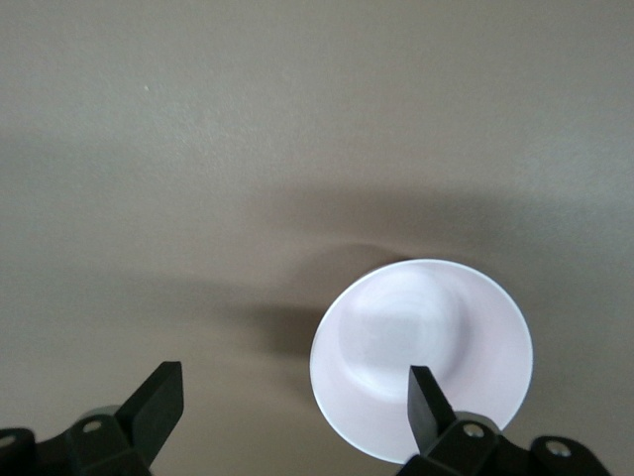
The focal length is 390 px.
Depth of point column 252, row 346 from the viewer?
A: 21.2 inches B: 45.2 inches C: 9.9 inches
C
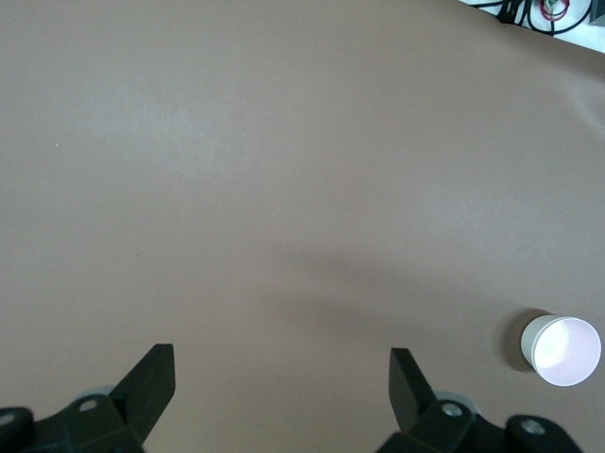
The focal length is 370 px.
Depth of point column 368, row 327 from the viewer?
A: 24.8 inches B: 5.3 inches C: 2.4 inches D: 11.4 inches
A
